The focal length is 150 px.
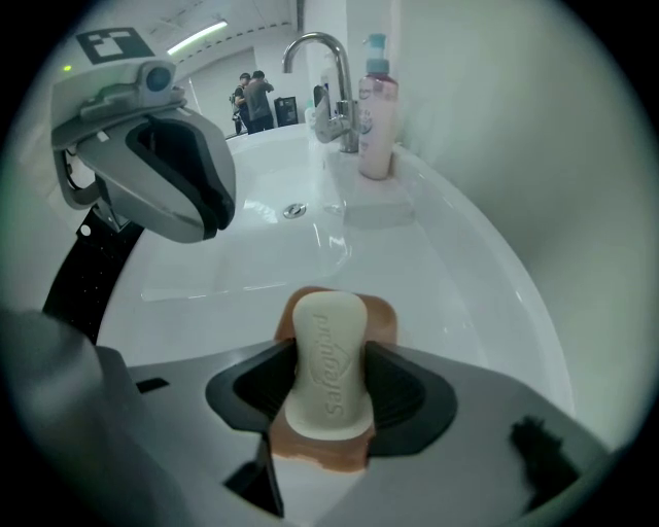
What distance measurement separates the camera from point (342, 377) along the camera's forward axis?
0.08 m

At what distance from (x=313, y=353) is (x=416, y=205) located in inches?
7.31

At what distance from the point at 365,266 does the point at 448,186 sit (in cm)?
12.3

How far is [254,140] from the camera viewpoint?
479 mm

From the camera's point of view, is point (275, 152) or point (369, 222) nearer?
point (369, 222)

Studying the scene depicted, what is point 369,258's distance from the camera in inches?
5.91

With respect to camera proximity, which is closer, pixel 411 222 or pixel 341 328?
pixel 341 328

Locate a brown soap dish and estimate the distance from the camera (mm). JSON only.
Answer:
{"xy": [387, 317], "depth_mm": 102}

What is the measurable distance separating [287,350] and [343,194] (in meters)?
0.19

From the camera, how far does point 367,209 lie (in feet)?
0.58

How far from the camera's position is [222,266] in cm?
30.9

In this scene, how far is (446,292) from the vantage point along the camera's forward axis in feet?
0.38

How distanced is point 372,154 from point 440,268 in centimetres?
16.6

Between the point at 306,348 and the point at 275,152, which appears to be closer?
the point at 306,348

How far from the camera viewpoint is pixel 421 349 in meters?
0.10

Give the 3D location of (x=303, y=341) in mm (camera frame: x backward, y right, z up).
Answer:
(-94, -18, -50)

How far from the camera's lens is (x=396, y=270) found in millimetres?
138

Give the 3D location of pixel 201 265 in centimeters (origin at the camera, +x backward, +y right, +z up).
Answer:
(-31.7, -31.9, -0.2)
